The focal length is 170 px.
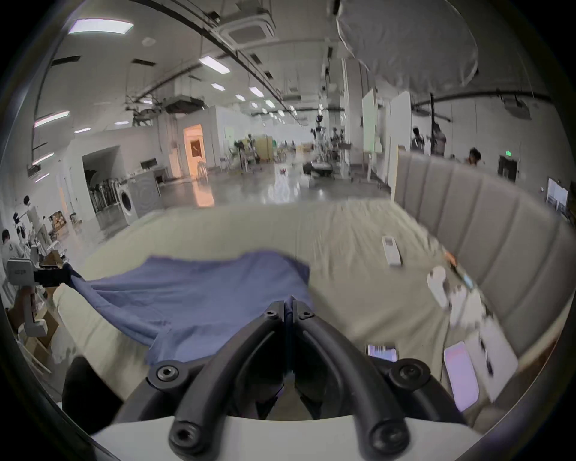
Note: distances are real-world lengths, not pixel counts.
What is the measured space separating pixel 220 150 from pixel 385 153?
6.264 metres

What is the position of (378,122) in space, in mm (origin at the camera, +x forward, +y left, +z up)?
(3012, -2065, 2473)

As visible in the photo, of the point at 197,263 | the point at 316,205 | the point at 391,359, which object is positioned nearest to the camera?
the point at 391,359

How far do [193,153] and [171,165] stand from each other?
1.194 m

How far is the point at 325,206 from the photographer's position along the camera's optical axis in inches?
35.64

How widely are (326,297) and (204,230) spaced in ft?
2.163

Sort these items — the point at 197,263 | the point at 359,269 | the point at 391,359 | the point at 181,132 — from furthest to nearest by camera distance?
1. the point at 181,132
2. the point at 197,263
3. the point at 359,269
4. the point at 391,359

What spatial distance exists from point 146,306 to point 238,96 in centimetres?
849.4

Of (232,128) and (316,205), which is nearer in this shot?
(316,205)

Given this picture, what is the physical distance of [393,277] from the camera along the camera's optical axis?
42.2 centimetres

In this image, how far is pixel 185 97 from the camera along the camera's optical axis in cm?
448.1

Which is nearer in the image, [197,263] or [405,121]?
[197,263]

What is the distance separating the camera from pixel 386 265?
468mm

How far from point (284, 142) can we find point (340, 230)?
7.306 metres

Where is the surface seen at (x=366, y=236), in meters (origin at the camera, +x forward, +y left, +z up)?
(0.618, -0.303, -0.022)

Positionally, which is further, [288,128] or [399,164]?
[288,128]

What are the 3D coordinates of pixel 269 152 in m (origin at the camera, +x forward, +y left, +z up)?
(6.690, 0.771, 3.318)

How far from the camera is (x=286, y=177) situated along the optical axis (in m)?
3.876

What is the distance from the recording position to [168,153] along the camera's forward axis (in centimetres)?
599.5

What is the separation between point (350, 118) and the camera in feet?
15.163

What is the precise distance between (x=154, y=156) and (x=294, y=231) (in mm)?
8616

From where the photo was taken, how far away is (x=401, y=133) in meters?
2.079

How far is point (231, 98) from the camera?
5.885m
